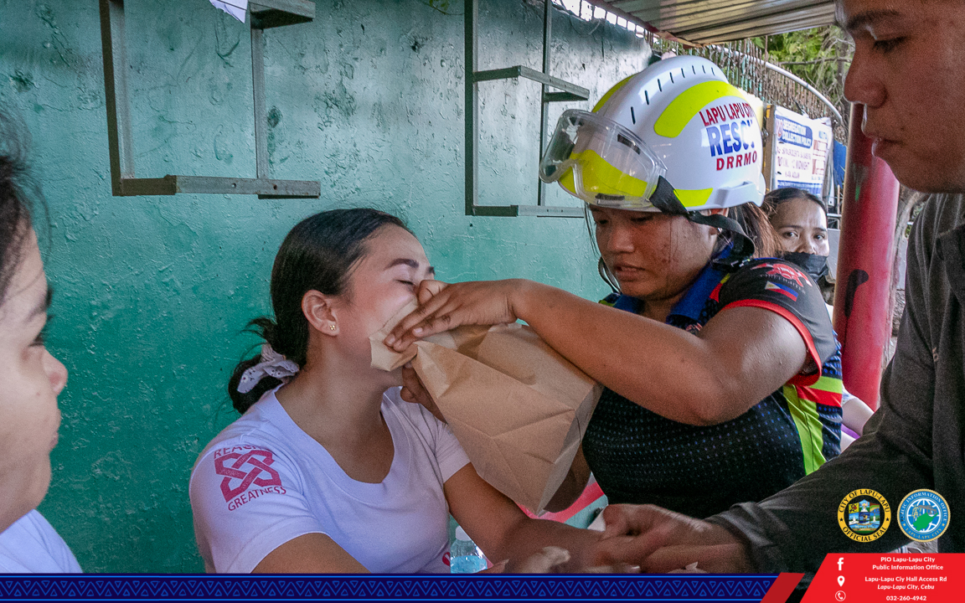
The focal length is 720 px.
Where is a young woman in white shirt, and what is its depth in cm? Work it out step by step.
Position in the image: (347, 430)
Edges: (300, 224), (379, 571)
Size in pixels = √((379 − 300)² + (571 − 224)²) = 356 px
Physical size ≈ 48.9 cm
Depth = focal length × physical size / size in pixels = 720 × 48.9 / 356 = 98.9 cm
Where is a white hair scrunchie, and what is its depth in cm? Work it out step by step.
Position in the image: (267, 369)
Edges: (239, 383), (290, 360)
Size in pixels = √((290 − 239)² + (383 − 360)²) = 56 px
Physical size ≈ 7.9 cm
Depth = focal length × physical size / size in pixels = 720 × 7.9 / 56 = 101.6 cm
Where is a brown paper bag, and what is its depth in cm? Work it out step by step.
Position in the image: (503, 404)
Edges: (399, 312), (572, 461)
Size in pixels = √((572 − 399)² + (461 − 312)²) = 228 px
Physical size ≈ 25.6 cm
Depth = focal length × physical size / size in pixels = 720 × 25.6 / 228 = 80.8 cm
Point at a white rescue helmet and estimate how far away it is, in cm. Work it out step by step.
Position in the image: (661, 143)
Edges: (544, 157), (760, 133)
Size in pixels = √((760 − 544)² + (157 − 133)²) = 217 px
Physical size ≈ 28.9 cm
Depth = focal length × physical size / size in pixels = 720 × 28.9 / 217 = 95.9 cm
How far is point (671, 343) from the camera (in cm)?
74.8
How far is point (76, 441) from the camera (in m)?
0.936
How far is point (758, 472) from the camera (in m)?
0.872
